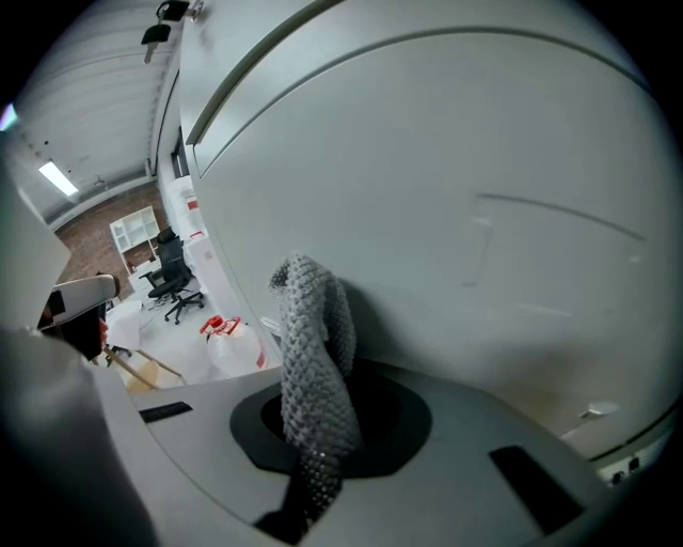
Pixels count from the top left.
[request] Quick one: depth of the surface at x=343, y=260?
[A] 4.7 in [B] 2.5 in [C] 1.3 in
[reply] B
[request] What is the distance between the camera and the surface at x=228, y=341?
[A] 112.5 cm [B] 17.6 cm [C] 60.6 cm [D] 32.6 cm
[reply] C
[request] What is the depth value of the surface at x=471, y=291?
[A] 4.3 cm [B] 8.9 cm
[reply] A
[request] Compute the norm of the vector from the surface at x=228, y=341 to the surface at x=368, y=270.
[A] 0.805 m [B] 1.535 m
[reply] A
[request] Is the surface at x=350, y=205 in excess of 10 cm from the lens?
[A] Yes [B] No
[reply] B
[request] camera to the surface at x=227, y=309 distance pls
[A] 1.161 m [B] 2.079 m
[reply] A
